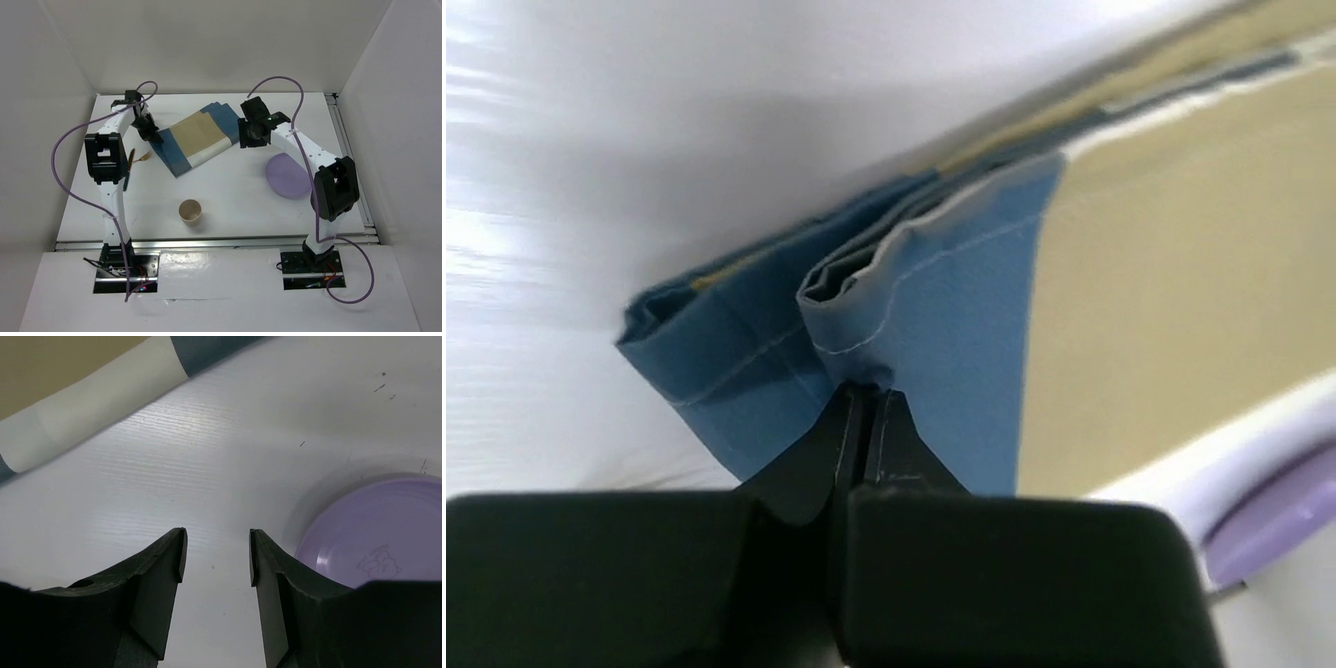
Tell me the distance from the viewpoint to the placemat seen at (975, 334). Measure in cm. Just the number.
15.9
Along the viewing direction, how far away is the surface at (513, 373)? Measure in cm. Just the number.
11.9
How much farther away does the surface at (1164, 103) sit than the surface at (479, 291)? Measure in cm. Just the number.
3.4
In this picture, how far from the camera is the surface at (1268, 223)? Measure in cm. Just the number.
19.2
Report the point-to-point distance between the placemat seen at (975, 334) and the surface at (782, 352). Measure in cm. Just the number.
5.7
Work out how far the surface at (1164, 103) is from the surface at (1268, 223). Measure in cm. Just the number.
8.6
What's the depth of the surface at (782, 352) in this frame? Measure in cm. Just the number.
13.7
